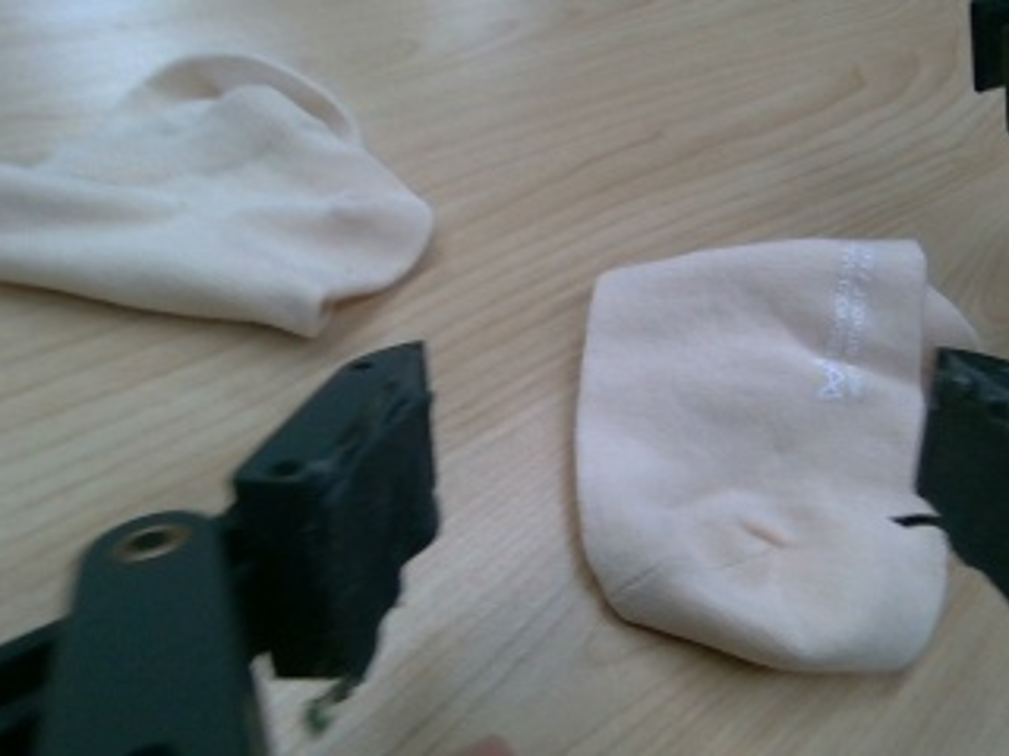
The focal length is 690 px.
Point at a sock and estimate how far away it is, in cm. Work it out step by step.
Position in the image: (758, 348)
Edge pixels: (743, 658), (790, 244)
Span in the image = √((790 - 743)² + (658 - 244)²) = 417 px
Real span ≈ 9.8 cm
Distance from the camera = focal length · real span / span in the image = 690 · 9.8 / 417 = 16.2 cm
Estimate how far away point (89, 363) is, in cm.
15.3
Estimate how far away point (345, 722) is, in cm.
11.8
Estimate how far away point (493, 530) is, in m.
0.145
